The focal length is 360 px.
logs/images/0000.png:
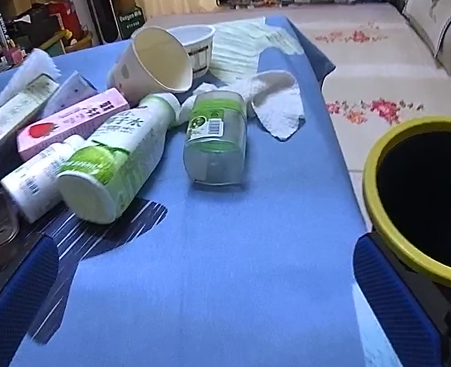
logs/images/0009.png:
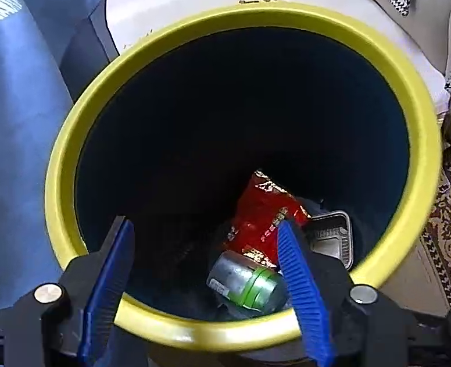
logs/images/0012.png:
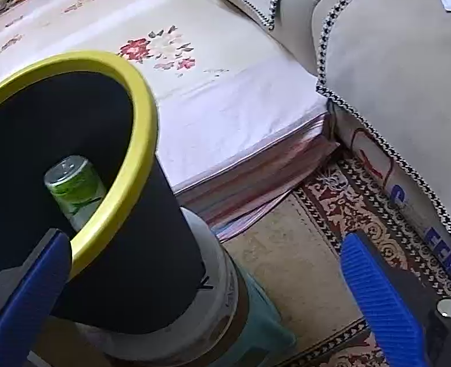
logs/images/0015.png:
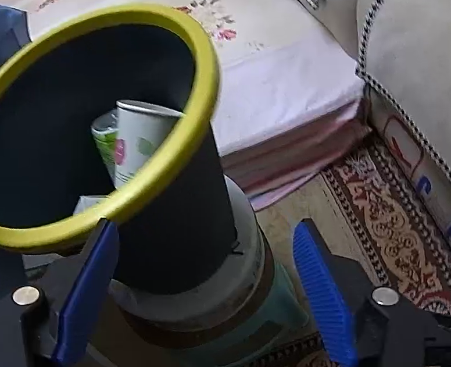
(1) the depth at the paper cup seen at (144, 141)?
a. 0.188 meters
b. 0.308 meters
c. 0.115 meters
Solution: b
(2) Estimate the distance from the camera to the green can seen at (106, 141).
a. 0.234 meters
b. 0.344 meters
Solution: b
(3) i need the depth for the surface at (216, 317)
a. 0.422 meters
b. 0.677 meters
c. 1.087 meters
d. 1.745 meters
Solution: a
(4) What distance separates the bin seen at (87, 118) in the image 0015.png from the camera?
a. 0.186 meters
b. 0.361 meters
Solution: b
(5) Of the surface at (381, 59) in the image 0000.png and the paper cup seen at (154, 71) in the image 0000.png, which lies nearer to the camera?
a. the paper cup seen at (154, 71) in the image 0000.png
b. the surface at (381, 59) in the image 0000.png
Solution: a
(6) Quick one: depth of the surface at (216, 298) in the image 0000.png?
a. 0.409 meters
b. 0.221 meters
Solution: b
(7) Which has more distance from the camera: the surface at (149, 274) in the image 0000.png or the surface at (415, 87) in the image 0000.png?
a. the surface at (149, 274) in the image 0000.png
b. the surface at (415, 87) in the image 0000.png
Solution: b
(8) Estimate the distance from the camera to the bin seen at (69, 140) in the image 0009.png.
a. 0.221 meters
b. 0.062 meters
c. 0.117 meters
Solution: a
